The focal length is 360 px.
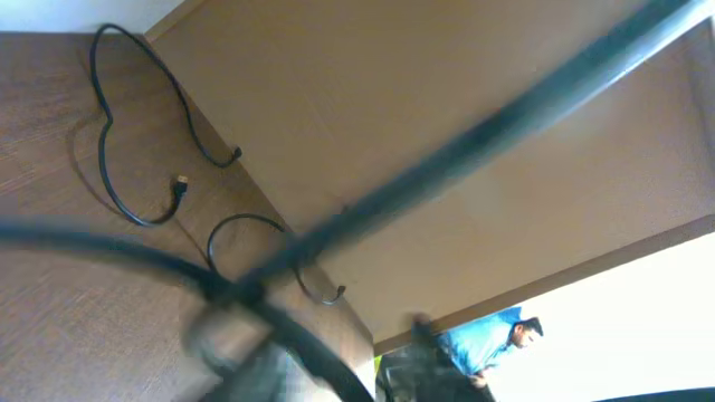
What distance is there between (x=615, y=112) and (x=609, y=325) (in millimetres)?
2548

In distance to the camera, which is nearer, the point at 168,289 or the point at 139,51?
the point at 168,289

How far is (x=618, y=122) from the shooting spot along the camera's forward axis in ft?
2.149

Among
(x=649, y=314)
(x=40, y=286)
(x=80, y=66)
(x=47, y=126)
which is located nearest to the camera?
(x=40, y=286)

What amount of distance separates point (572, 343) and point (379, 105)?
9.140 feet

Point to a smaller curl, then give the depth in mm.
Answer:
(242,216), 630 mm

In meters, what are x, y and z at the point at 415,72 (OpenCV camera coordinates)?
(0.102, -0.233, 0.652)

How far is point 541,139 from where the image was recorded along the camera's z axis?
0.680 metres

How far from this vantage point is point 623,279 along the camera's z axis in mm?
2429

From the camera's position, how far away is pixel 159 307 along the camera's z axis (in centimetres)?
39.0

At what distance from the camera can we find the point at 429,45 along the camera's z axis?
0.632 metres

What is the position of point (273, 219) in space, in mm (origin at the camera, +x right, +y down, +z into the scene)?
(-171, 36, 732)

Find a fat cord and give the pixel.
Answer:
(480, 134)

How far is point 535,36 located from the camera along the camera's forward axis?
0.615m

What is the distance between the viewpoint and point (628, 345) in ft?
8.484

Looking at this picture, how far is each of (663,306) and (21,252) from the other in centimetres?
325.5

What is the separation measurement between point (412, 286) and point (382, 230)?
161mm

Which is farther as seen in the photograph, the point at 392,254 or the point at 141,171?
the point at 392,254

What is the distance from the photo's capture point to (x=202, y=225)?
1.713ft
